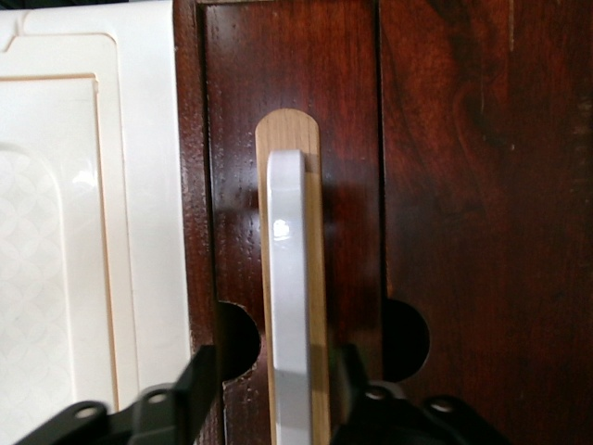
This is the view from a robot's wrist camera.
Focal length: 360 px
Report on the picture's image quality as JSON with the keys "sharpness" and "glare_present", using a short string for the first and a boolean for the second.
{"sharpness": "slightly soft", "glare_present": true}

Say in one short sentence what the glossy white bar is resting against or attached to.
The glossy white bar is on a pale wooden strip with a rounded end.

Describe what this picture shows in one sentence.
A black two-fingered gripper reaches toward a white bar on a light wooden strip, in front of dark reddish-brown wood with rounded cutouts and beside a cream-coloured panelled object.

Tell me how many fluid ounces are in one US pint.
16 fluid ounces

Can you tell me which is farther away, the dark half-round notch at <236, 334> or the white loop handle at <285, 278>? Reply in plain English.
The farther one is the dark half-round notch.

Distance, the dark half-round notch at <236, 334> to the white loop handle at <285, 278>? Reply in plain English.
Somewhere around 0.058m.

